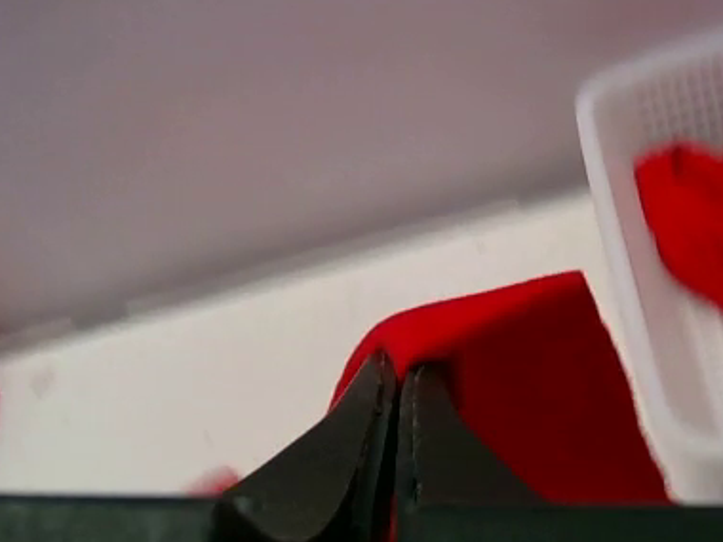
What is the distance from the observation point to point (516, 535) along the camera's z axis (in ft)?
0.105

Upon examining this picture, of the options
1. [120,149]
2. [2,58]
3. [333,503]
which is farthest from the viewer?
[120,149]

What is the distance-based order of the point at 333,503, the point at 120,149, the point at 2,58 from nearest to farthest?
the point at 333,503, the point at 2,58, the point at 120,149

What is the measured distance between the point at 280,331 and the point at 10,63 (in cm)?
32.6

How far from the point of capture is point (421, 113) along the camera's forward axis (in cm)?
65.4

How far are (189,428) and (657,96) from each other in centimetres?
51.0

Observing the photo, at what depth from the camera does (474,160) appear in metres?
0.688

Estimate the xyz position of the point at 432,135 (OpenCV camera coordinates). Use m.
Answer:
(0.065, -0.121, 0.670)

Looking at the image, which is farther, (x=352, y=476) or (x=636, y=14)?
(x=636, y=14)

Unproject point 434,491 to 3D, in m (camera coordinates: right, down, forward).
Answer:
(0.008, 0.024, 0.079)

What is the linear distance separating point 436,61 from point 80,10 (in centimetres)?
28.2

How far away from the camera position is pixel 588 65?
604 mm

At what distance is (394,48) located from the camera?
60.8 cm

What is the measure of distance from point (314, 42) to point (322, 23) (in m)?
0.018

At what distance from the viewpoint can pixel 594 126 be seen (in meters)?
0.576

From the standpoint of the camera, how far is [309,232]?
0.775m

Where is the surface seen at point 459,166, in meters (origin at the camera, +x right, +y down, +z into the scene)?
(0.092, -0.098, 0.695)

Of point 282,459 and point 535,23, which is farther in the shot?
point 535,23

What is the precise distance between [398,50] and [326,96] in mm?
77

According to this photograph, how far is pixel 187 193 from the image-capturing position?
2.446 feet

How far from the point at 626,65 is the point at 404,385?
55.0 centimetres

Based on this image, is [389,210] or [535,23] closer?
[535,23]

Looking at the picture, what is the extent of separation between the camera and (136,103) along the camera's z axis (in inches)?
26.37
